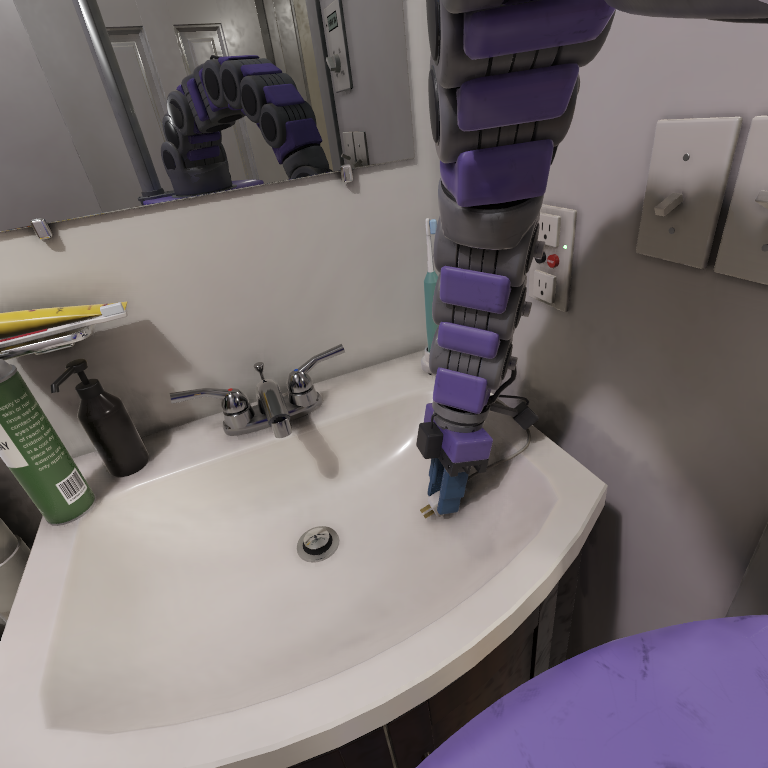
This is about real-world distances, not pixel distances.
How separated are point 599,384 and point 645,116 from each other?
28.9 centimetres

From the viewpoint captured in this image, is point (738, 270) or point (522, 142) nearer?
point (522, 142)

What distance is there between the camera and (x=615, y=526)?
2.026 ft

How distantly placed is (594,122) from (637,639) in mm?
492

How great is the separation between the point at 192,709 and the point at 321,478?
35.3 cm

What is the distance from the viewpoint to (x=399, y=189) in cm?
71.6

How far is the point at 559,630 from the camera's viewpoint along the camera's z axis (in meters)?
0.656

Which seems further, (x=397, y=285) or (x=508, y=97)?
(x=397, y=285)

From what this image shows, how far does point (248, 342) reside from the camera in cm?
73.1

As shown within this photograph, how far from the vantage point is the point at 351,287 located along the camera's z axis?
0.757m

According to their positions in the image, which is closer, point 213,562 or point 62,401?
point 213,562

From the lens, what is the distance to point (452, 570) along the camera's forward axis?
1.772ft

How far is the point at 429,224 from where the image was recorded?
0.675m

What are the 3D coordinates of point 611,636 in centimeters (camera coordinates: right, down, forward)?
(35.2, 39.0, 70.4)

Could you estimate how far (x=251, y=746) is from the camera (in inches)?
13.68

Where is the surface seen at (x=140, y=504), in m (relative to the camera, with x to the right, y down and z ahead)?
(-0.338, 0.167, 0.632)

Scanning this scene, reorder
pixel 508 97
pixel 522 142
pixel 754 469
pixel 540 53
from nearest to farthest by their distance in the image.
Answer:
pixel 540 53 → pixel 508 97 → pixel 522 142 → pixel 754 469

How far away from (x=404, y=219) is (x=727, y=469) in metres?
0.549

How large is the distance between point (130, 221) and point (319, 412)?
14.56 inches

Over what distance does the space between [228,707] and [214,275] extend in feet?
1.734

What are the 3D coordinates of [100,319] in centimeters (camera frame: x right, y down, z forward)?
(-34.9, -7.9, 56.2)

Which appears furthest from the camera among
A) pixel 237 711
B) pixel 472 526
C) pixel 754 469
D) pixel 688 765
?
pixel 472 526

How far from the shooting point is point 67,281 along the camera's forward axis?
0.600 metres
